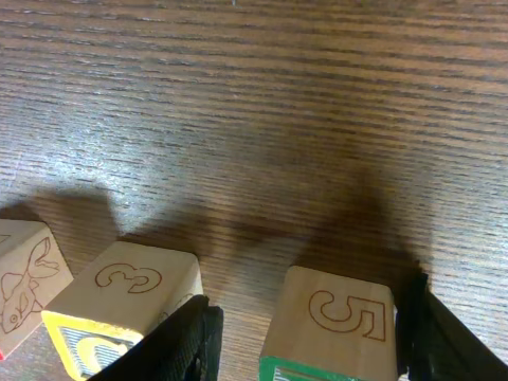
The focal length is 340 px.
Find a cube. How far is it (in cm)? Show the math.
Location: (12, 271)
Edges: (13, 220), (13, 348)
Apparent span = 348 - 220 = 128 px
Actual span ≈ 4.0 cm
Depth = focal length × actual span / apparent span = 340 × 4.0 / 128 = 10.6 cm
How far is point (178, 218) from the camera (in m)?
0.10
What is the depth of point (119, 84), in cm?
8.4
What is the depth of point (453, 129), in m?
0.07
